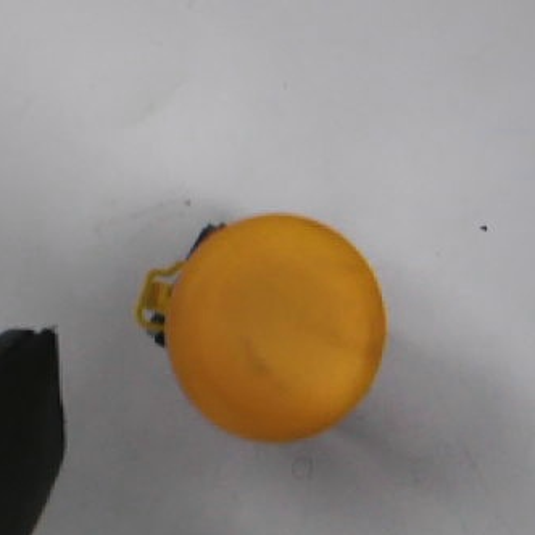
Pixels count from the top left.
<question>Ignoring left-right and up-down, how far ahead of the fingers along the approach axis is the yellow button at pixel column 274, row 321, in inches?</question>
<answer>roughly 0.9in</answer>
